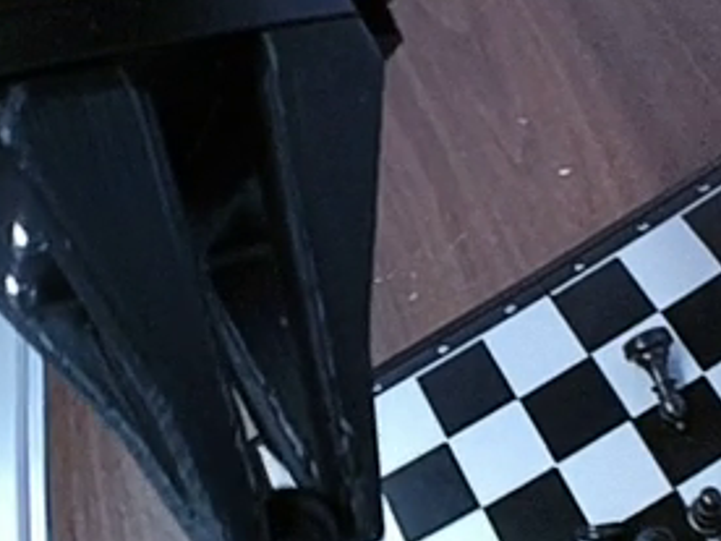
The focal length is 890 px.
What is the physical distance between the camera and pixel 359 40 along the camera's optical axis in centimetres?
13.3

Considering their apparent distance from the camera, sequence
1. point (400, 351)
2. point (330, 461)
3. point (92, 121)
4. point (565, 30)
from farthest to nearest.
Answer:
point (565, 30), point (400, 351), point (330, 461), point (92, 121)

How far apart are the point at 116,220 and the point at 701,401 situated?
25.5 centimetres

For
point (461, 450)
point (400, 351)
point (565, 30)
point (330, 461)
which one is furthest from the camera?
point (565, 30)

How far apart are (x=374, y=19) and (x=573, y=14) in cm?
32.3

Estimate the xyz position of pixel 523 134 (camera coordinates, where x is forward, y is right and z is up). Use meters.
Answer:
(0.420, 0.079, 0.065)

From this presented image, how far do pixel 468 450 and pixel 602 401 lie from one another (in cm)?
5.4

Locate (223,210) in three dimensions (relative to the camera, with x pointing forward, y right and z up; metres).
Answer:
(0.152, -0.024, 0.010)

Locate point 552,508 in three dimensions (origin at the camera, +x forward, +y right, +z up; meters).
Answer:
(0.307, 0.070, -0.084)

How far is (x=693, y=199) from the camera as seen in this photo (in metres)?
0.350

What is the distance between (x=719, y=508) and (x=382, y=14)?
0.209 m

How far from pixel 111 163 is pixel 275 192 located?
2.7 centimetres

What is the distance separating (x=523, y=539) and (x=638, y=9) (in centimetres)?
27.8

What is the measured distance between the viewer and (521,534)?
1.005ft

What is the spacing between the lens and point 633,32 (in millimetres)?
427

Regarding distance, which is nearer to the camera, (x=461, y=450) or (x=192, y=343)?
(x=192, y=343)

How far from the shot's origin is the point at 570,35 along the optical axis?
0.441 meters

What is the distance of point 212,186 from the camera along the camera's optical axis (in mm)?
152

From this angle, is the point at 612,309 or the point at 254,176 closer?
the point at 254,176

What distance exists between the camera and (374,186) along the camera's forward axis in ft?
0.442

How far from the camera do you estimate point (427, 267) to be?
0.401m

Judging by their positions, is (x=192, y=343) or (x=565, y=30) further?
(x=565, y=30)

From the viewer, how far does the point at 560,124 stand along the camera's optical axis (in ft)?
1.360
